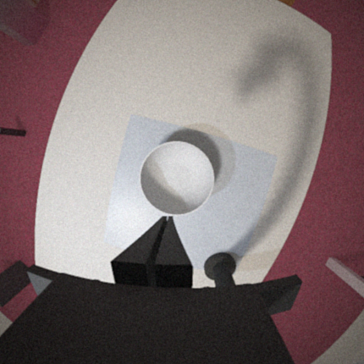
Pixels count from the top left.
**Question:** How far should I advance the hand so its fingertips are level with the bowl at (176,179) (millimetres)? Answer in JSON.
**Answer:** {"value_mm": 311}

